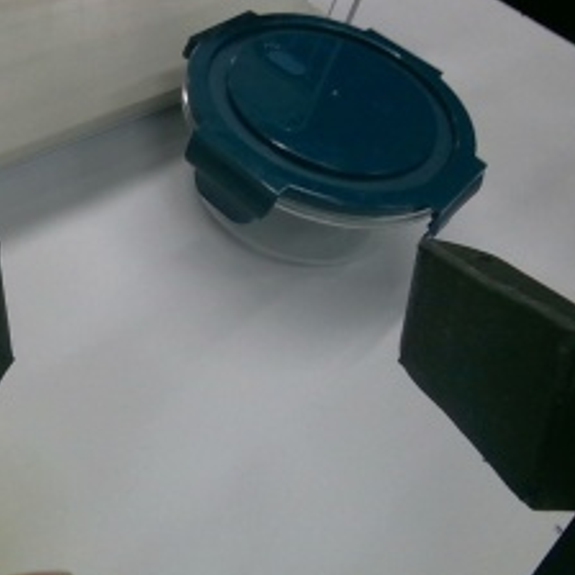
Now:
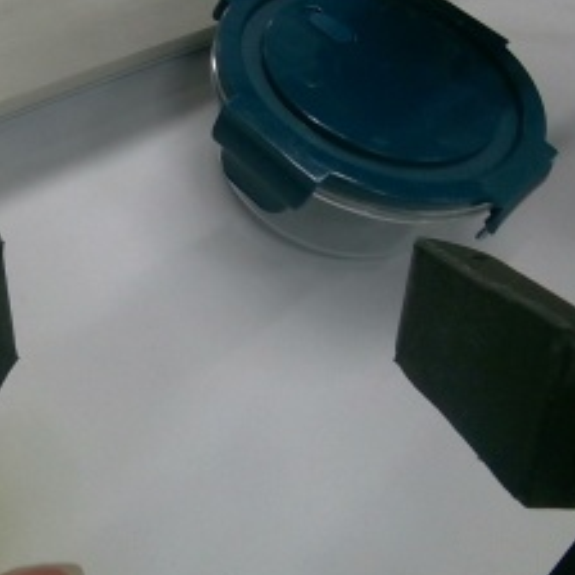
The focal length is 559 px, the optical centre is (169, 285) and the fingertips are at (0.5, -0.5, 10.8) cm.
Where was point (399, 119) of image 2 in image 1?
[348, 139]
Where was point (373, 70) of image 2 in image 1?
[324, 97]
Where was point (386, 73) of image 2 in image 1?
[336, 99]
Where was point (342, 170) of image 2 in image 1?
[300, 184]
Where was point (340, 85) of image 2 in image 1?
[296, 112]
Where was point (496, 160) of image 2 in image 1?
[434, 172]
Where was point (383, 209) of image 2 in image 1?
[339, 216]
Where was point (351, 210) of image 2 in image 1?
[310, 218]
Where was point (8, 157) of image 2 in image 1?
[2, 207]
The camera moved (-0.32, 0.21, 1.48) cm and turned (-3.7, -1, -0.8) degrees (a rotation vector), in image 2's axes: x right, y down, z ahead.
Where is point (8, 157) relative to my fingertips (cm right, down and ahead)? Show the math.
In image 1: (2, 207)
Lens distortion: small
Without the rotation = (2, 207) rotated by (3.7, 1, 0.8) degrees = (12, 168)
Shift in y = 168 - 157 = 11 px
Pixels from centre = 168 - 285 = -117 px
Depth = (focal length * move down - pixels from centre * move ahead) / shift = (559 * 0.21 - (-117) * 1.48) / 11 = (117.39 - (-173.16)) / 11 = 290.55 / 11 = 26.4 cm
Right of the camera = (x - centre x) * depth / focal length = (8 - 169) * 26.4 / 559 = -7.6 cm
Down from the camera = (y - centre y) * depth / focal length = (157 - 285) * 26.4 / 559 = -6.0 cm
Offset = (right, down, depth) - fingertips = (-7.6, -6.0, 26.4) - (0.5, -0.5, 10.8) = (-8.1, -5.5, 15.6) cm
Would closing now pinch that exact spot? no
